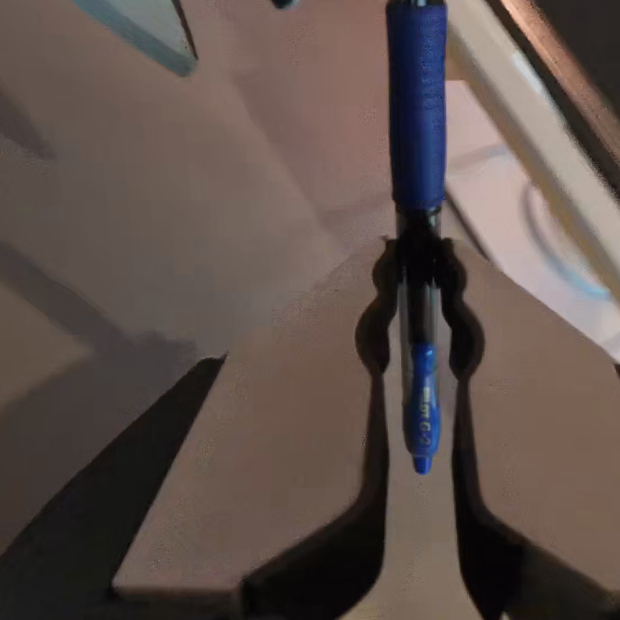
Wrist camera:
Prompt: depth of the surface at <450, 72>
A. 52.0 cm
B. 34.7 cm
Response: B

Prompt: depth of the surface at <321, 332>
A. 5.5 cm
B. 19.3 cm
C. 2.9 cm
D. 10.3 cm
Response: D

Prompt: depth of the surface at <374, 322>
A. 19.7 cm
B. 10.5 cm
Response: B

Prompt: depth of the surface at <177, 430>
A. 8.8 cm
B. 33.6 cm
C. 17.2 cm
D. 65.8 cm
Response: A

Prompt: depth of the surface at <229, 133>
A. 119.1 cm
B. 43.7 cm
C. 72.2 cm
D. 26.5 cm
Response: D

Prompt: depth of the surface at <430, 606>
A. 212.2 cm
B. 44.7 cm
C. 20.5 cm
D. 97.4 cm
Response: C

